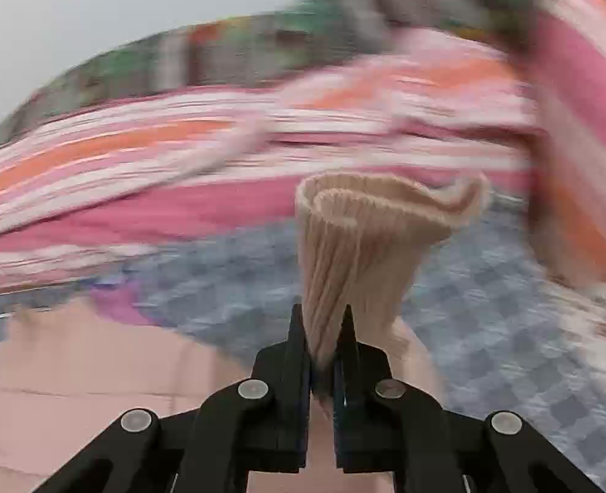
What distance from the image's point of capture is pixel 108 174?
36.6 centimetres

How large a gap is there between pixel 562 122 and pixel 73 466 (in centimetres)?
38.8

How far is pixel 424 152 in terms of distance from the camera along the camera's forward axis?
13.92 inches

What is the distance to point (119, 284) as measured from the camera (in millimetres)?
373

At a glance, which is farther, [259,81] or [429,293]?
[259,81]

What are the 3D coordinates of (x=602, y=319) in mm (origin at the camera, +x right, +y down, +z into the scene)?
(279, 74, 266)

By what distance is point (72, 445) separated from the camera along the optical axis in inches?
10.28

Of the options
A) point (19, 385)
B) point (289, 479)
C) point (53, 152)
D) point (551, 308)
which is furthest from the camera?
point (53, 152)

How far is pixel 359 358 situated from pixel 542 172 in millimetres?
345

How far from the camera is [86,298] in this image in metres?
0.38

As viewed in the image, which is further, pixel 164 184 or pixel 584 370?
pixel 164 184

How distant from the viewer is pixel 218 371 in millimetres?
313

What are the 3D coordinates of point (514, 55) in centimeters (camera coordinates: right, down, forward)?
(24.0, -21.4, 33.5)

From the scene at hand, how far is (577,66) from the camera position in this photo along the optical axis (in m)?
0.24

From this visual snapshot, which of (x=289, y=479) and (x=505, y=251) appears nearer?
(x=289, y=479)

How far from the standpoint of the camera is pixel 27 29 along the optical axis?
43.4 centimetres

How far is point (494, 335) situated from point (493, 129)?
0.21 meters

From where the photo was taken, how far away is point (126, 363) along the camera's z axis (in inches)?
13.11

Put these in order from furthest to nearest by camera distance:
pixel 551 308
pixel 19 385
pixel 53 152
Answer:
pixel 53 152
pixel 19 385
pixel 551 308

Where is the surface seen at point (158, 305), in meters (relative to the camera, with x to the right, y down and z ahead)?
(-0.150, 0.062, 0.365)

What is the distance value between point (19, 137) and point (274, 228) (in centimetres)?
41.5

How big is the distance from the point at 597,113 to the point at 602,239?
0.11 m

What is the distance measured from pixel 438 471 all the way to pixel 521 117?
0.39 metres
